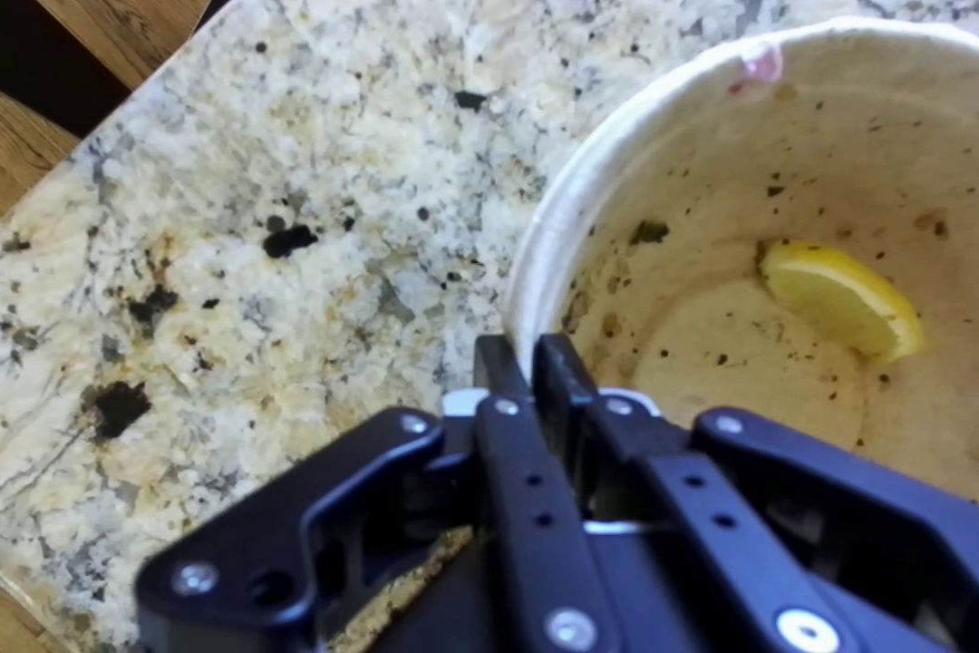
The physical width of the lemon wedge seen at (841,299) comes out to 2.5 cm.
